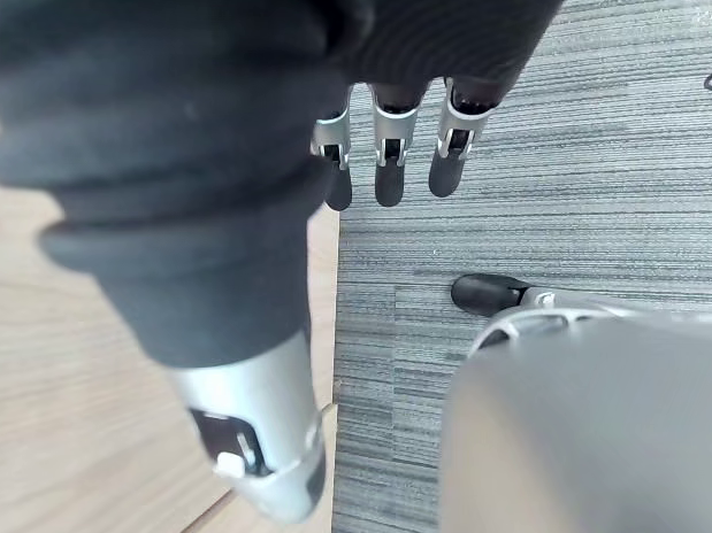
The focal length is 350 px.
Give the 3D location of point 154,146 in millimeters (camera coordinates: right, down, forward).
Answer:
(-23, -13, 39)

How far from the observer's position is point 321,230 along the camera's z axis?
63.4 cm

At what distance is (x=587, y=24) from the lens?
559 millimetres

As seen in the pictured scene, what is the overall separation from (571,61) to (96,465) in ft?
2.525

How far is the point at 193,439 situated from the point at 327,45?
1.134 feet

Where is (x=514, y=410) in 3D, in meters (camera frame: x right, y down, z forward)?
(0.075, 0.068, 0.163)

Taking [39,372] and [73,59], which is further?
[39,372]

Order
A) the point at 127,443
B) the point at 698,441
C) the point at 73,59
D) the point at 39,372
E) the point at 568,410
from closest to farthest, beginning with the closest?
the point at 73,59 < the point at 698,441 < the point at 568,410 < the point at 39,372 < the point at 127,443

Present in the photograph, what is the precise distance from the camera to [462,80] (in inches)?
3.30

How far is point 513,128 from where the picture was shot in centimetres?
58.6

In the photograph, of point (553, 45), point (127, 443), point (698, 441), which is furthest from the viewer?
point (553, 45)

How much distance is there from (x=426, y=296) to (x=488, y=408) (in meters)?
0.452

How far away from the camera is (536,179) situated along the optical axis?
22.54 inches

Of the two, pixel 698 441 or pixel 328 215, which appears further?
pixel 328 215

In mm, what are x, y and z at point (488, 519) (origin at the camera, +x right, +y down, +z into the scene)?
(51, 98, 131)

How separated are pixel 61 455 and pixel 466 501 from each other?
25.3 cm

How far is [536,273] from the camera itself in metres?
0.567

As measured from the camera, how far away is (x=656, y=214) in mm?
520

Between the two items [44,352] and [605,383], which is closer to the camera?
[605,383]

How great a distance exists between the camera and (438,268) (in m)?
0.617

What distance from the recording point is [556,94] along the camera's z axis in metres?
0.569

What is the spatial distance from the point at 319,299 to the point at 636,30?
65.0cm

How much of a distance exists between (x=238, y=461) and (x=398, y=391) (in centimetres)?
60.3
